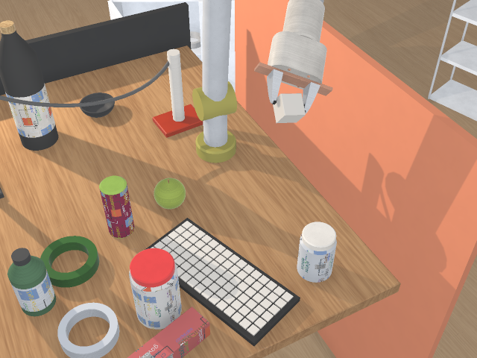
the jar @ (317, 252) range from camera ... 1.08m
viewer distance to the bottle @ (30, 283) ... 1.02m
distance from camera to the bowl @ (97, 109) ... 1.54m
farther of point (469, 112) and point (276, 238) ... point (469, 112)
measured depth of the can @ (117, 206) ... 1.16m
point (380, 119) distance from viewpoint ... 1.32m
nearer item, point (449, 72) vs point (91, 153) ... point (91, 153)
